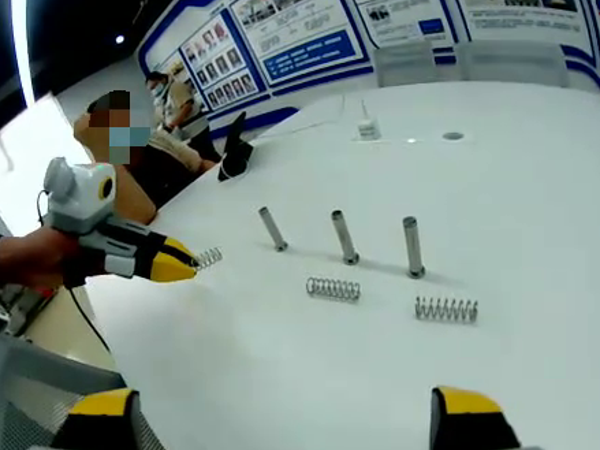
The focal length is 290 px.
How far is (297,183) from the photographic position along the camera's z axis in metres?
0.505

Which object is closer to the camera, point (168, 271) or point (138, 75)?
point (168, 271)

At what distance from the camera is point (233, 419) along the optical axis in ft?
0.598

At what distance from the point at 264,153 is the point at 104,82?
4599 mm

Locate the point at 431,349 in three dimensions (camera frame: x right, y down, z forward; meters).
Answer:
(0.097, 0.087, 0.179)

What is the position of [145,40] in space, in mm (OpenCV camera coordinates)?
(-2300, -2956, 3307)

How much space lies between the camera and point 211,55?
288.6cm

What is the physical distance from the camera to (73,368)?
21.9 cm

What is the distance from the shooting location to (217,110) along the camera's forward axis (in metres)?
3.480

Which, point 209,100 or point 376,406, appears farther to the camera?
point 209,100

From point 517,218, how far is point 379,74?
75.87 inches

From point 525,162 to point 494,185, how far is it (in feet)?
0.308

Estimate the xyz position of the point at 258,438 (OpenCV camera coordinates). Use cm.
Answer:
(-2.8, 15.2, 16.3)

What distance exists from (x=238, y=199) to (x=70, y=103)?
4.602 m

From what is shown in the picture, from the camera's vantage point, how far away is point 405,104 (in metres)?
0.725

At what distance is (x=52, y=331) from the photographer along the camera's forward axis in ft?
6.899

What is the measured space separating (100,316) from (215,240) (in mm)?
254

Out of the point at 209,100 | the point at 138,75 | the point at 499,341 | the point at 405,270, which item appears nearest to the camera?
the point at 499,341

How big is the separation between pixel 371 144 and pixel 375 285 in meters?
0.370

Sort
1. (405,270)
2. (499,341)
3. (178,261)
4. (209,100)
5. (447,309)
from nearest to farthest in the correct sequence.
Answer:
(499,341) → (447,309) → (405,270) → (178,261) → (209,100)

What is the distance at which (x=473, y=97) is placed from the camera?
0.626m

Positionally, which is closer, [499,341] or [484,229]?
[499,341]

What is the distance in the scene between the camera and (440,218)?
0.294 metres
